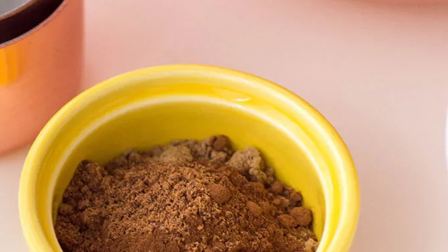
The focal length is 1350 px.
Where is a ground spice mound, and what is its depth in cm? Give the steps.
Location: (186, 228)
Edge pixels: (58, 221), (315, 238)
Size in the image = sqrt((315 - 58)^2 + (238 - 221)^2) = 258 px
Physical size ≈ 5.5 cm
Depth = focal length * physical size / size in the image = 1350 * 5.5 / 258 = 28.8 cm
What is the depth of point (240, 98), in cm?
30.4
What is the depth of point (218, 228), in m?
0.29
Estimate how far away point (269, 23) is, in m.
0.36
